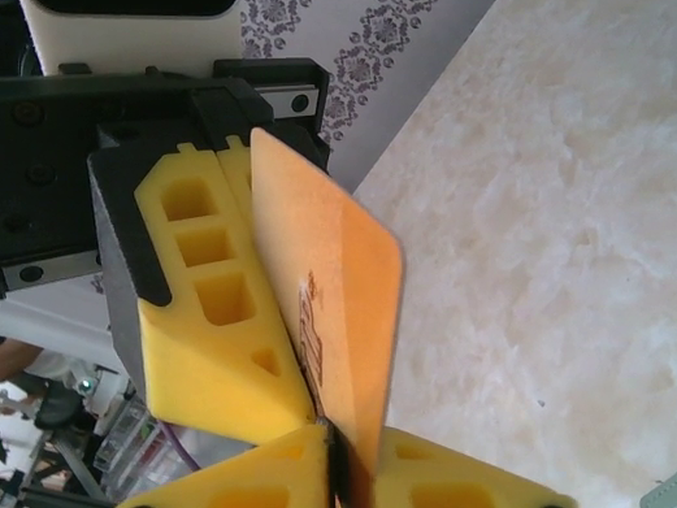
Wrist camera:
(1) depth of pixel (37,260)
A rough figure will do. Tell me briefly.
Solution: About 14 centimeters from the camera.
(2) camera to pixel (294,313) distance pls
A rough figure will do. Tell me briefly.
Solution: Approximately 10 centimeters.
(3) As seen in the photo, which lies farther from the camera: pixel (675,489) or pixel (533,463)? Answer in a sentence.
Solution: My answer is pixel (533,463).
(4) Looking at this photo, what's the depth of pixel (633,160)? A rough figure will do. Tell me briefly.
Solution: Roughly 32 centimeters.
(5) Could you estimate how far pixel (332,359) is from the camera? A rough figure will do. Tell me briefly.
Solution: Estimated at 8 centimeters.
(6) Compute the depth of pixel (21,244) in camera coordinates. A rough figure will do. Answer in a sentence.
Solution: I'd estimate 13 centimeters.
